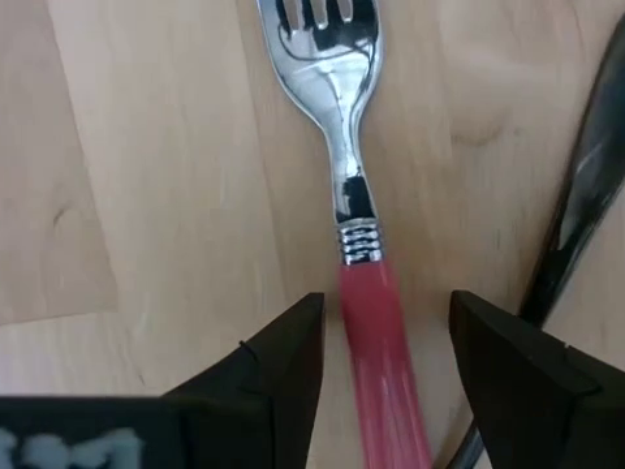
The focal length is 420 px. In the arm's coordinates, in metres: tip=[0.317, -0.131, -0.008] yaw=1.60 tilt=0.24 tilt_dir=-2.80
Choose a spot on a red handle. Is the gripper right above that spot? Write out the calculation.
Red handle: at (376, 365)
Where the gripper would land: (387, 307)
Error right in the picture ≈ -0.002 m
Error up in the picture ≈ -0.014 m
Picture right, in the arm's axes = (cos(yaw), sin(yaw)) = (cos(1.60), sin(1.60)) = (-0.029, 1.000)
Picture up, in the arm's axes = (-sin(yaw), cos(yaw)) = (-1.000, -0.029)
Move = error right × picture right + error up × picture up = -0.002 × (-0.029, 1.000) + (-0.014) × (-1.000, -0.029) = (0.014, -0.002) m
Target = tip + move = (0.317, -0.131) + (0.014, -0.002) = (0.331, -0.133) m
Distance to move = √(0.014² + (-0.002)²) = 0.014 m
Lined up (within 0.02 m)? 0.014 < 0.02, so yes
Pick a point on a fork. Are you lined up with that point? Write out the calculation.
Fork: at (352, 155)
Where the gripper would land: (387, 307)
Error right in the picture ≈ -0.009 m
Error up in the picture ≈ 0.038 m
Picture right, in the arm's axes = (cos(yaw), sin(yaw)) = (cos(1.60), sin(1.60)) = (-0.029, 1.000)
Picture up, in the arm's axes = (-sin(yaw), cos(yaw)) = (-1.000, -0.029)
Move = error right × picture right + error up × picture up = -0.009 × (-0.029, 1.000) + 0.038 × (-1.000, -0.029) = (-0.038, -0.010) m
Target = tip + move = (0.317, -0.131) + (-0.038, -0.010) = (0.279, -0.141) m
Distance to move = √((-0.038)² + (-0.010)²) = 0.039 m
Lined up (within 0.02 m)? 0.039 ≥ 0.02, so no
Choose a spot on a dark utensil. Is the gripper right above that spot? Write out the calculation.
Dark utensil: at (617, 143)
Where the gripper would land: (387, 307)
Error right in the picture ≈ 0.055 m
Error up in the picture ≈ 0.041 m
Picture right, in the arm's axes = (cos(yaw), sin(yaw)) = (cos(1.60), sin(1.60)) = (-0.029, 1.000)
Picture up, in the arm's axes = (-sin(yaw), cos(yaw)) = (-1.000, -0.029)
Move = error right × picture right + error up × picture up = 0.055 × (-0.029, 1.000) + 0.041 × (-1.000, -0.029) = (-0.043, 0.054) m
Target = tip + move = (0.317, -0.131) + (-0.043, 0.054) = (0.274, -0.077) m
Distance to move = √((-0.043)² + 0.054²) = 0.069 m
Lined up (within 0.02 m)? 0.069 ≥ 0.02, so no
